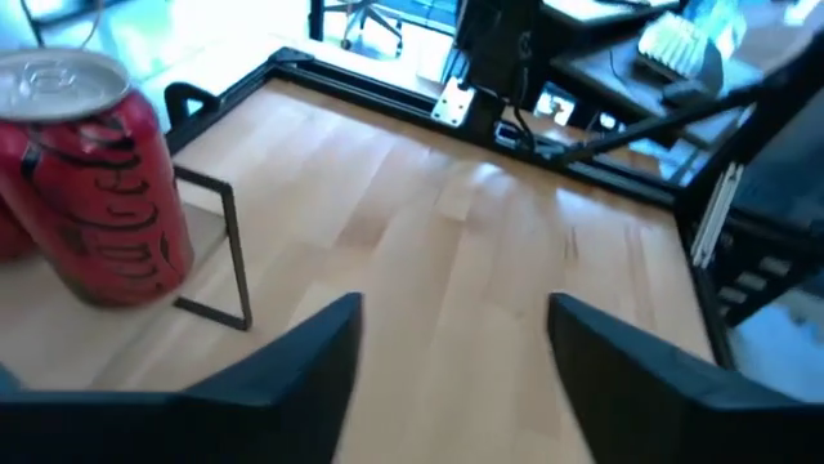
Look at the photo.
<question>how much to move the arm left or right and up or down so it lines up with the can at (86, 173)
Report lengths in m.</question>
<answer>left: 0.140, up: 0.023</answer>
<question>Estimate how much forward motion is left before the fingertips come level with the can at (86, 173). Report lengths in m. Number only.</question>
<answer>0.065</answer>
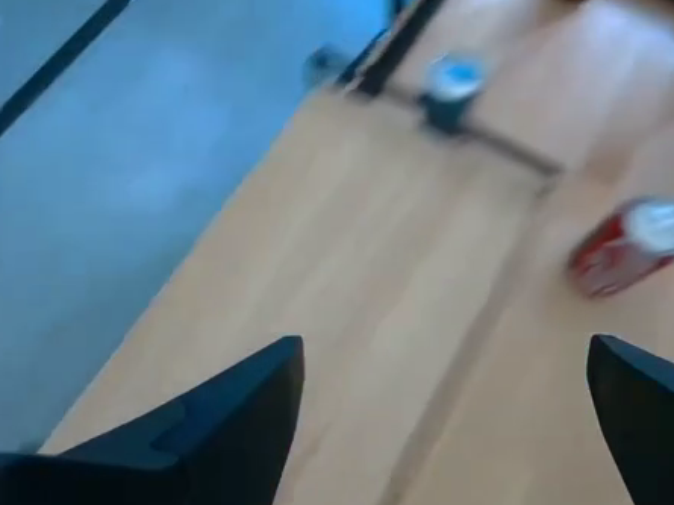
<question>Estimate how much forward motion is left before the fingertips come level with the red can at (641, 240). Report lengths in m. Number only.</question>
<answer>0.278</answer>
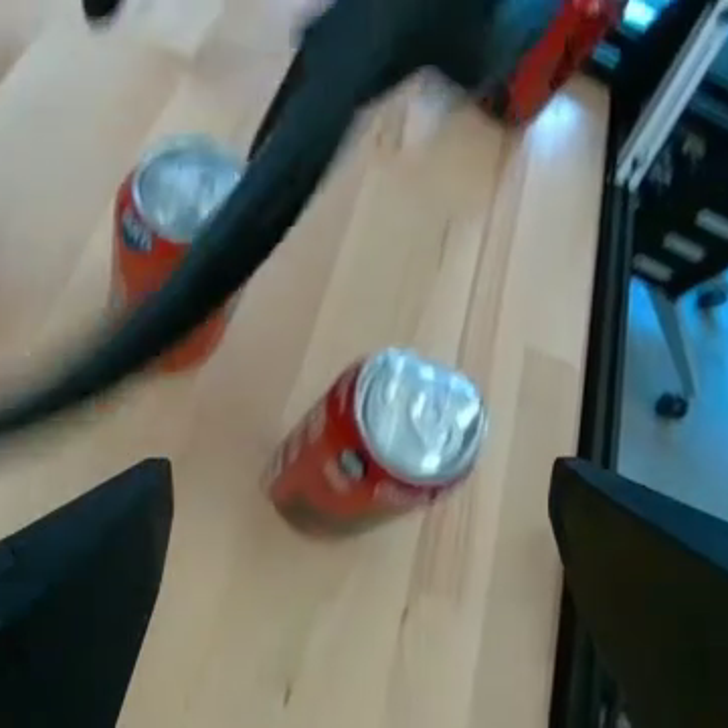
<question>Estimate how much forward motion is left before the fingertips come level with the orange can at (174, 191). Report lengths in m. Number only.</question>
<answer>0.162</answer>
